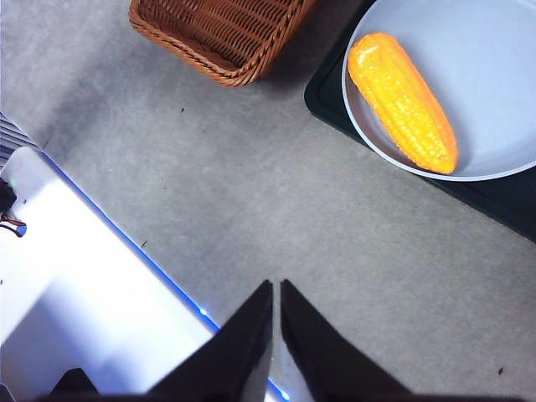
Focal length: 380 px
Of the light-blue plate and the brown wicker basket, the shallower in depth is the light-blue plate.
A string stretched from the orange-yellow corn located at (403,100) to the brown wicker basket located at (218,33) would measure 23.8 cm.
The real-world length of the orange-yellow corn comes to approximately 13.3 cm.
